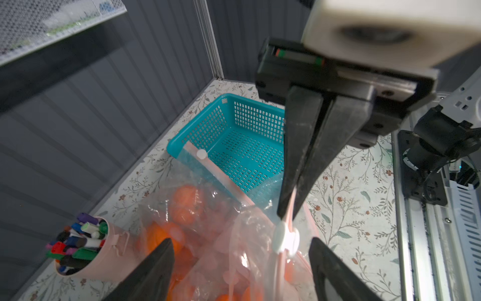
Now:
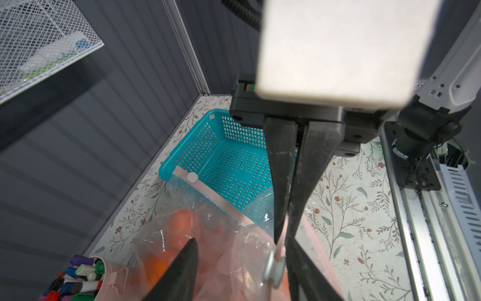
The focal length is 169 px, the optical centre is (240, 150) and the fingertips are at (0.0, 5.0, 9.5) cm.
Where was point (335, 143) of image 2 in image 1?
[360, 122]
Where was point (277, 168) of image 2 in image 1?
[294, 140]
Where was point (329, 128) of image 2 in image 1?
[357, 105]
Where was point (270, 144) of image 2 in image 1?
[291, 114]
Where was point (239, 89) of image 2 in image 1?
[267, 53]
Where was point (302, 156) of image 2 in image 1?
[322, 130]
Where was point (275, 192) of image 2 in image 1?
[288, 164]
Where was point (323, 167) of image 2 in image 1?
[342, 145]
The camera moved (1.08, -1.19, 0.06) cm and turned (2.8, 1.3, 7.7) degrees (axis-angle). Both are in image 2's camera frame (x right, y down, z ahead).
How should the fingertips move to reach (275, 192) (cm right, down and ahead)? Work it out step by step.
Same point in image 1: (288, 164)
Lens distortion: small, but non-square pixels can throw off triangulation
Estimated depth ≈ 11.0 cm
Right of the camera = (x - centre x) * depth / focal length = (275 - 240) * 11.0 / 169 = 2.3 cm
Down from the camera = (y - centre y) * depth / focal length = (192 - 150) * 11.0 / 169 = 2.7 cm
Offset = (right, down, depth) - fingertips = (2.3, 2.7, 11.0) - (0.0, 5.0, 9.5) = (2.3, -2.3, 1.5) cm
Between the fingers? no
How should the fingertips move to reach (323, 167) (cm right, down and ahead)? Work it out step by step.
Same point in image 1: (342, 145)
Lens distortion: small, but non-square pixels can throw off triangulation
Estimated depth ≈ 10.0 cm
Right of the camera = (x - centre x) * depth / focal length = (323 - 240) * 10.0 / 169 = 4.9 cm
Down from the camera = (y - centre y) * depth / focal length = (167 - 150) * 10.0 / 169 = 1.0 cm
Offset = (right, down, depth) - fingertips = (4.9, 1.0, 10.0) - (0.0, 5.0, 9.5) = (4.9, -4.0, 0.5) cm
Between the fingers? no
